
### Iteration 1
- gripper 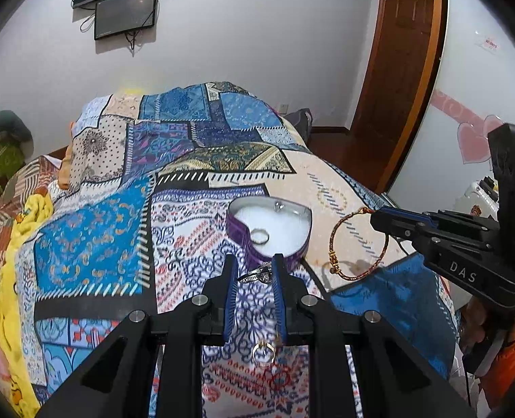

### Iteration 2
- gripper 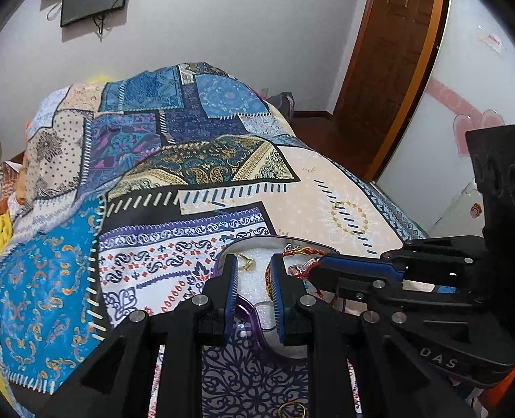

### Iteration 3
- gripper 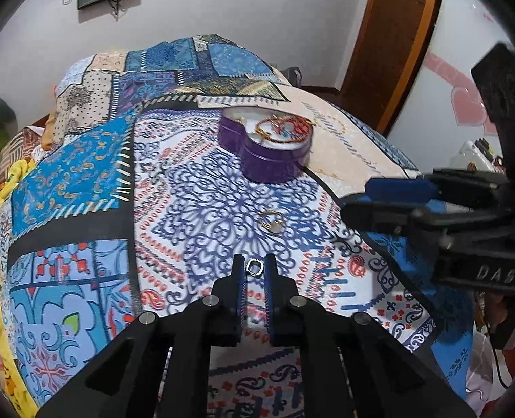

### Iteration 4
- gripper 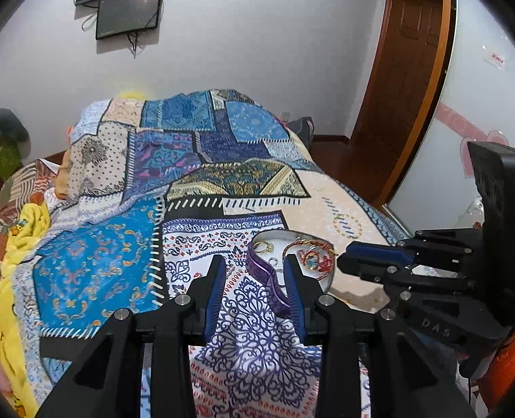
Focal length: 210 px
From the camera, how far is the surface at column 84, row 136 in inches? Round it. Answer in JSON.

{"answer_in": 16}

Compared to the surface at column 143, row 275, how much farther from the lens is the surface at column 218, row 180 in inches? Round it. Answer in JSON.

{"answer_in": 5}

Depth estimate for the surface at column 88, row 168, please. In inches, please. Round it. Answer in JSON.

{"answer_in": 15}

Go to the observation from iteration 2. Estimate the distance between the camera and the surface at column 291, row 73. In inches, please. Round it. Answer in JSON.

{"answer_in": 58}

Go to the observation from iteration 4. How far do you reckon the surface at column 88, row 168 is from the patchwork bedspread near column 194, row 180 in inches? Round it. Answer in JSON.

{"answer_in": 13}

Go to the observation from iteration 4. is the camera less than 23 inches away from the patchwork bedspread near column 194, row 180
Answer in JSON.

{"answer": true}

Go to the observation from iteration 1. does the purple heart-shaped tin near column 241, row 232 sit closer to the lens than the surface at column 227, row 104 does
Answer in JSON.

{"answer": true}

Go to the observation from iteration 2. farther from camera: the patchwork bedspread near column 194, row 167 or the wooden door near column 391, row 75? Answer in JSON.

{"answer": "wooden door"}

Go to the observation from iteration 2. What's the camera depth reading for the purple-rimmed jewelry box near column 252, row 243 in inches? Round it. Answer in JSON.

{"answer_in": 6}

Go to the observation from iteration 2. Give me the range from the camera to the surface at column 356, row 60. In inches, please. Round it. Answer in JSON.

{"answer_in": 55}

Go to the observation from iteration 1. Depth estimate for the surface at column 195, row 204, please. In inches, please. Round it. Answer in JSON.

{"answer_in": 10}

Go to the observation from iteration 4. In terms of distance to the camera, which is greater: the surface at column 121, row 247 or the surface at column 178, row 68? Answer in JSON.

{"answer": "surface at column 178, row 68"}

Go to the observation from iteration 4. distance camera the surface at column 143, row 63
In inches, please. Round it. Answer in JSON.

{"answer_in": 36}

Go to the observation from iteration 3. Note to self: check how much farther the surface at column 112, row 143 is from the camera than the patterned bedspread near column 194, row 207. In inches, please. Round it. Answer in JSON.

{"answer_in": 2}

